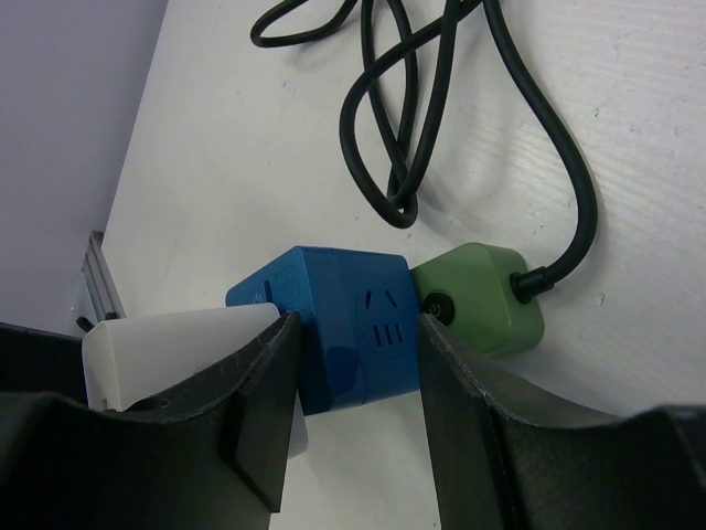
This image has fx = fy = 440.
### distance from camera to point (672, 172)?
15.6 cm

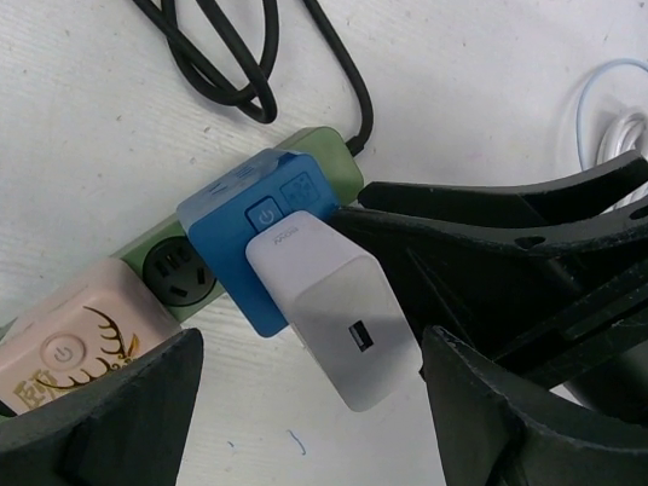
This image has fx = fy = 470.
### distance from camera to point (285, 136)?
27.8 cm

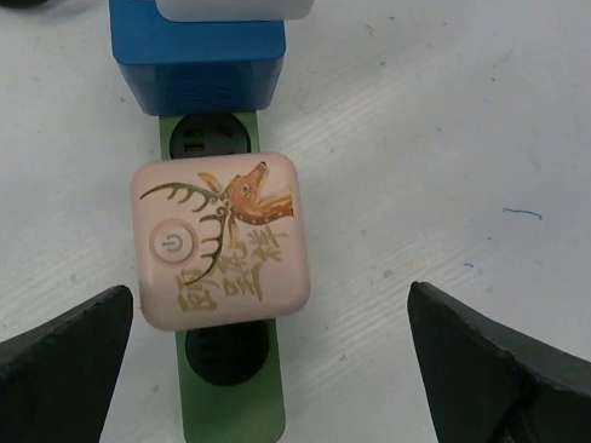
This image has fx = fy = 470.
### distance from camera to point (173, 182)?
15.5 cm

